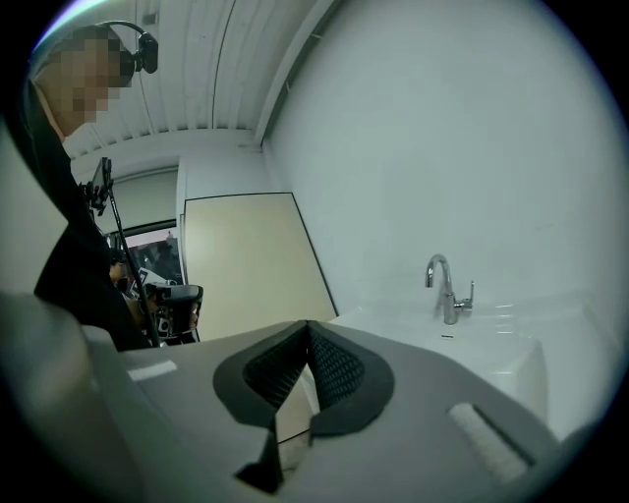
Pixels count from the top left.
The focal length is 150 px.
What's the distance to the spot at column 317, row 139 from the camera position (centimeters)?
about 93.4 cm
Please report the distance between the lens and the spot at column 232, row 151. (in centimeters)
about 155.6 cm
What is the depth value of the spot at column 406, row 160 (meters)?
about 0.500 m
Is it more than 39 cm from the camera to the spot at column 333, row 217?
yes
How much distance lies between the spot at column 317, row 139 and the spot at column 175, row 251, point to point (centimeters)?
about 182.0 cm
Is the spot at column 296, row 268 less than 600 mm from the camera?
no
